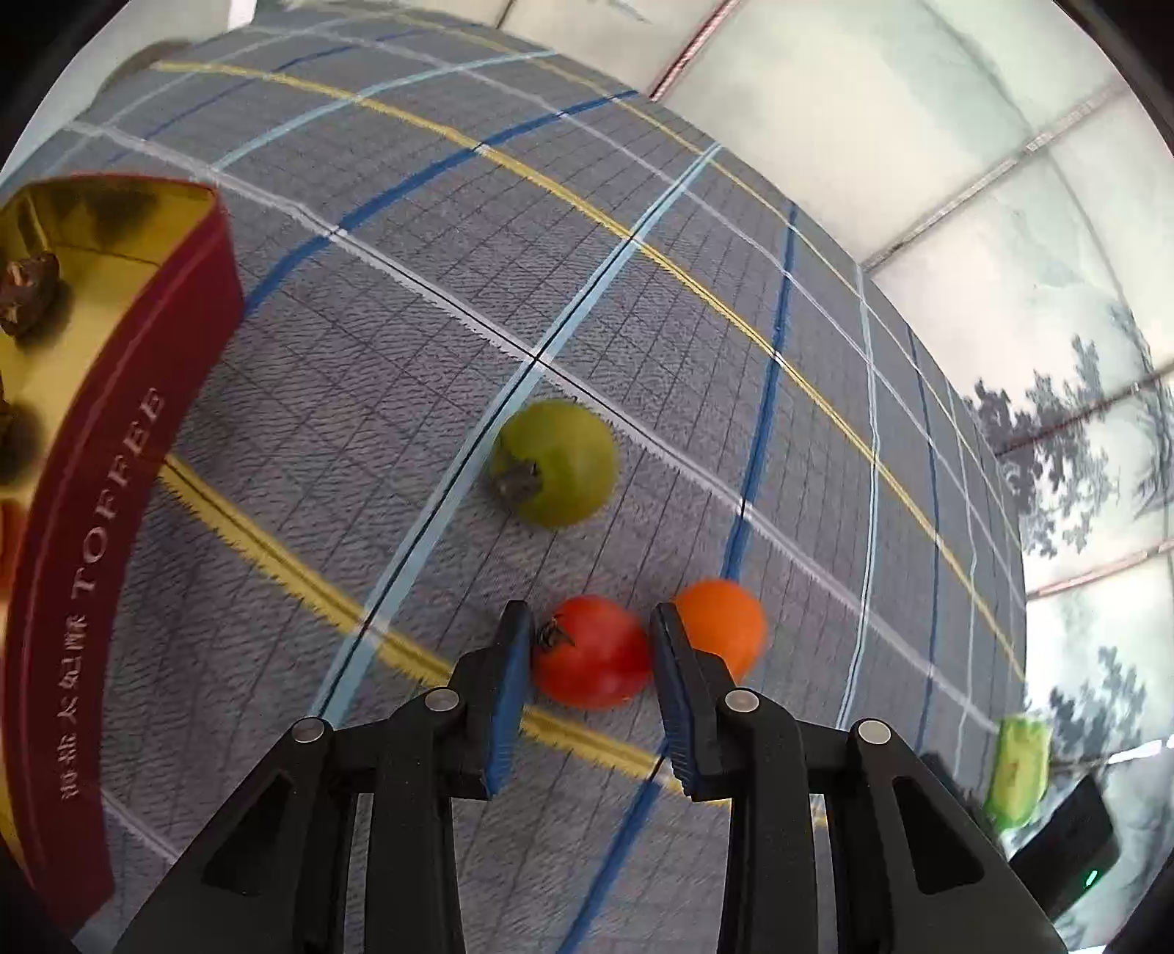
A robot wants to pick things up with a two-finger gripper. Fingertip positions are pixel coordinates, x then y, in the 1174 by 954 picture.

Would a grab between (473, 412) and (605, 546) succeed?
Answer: Yes

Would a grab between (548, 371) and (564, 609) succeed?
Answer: Yes

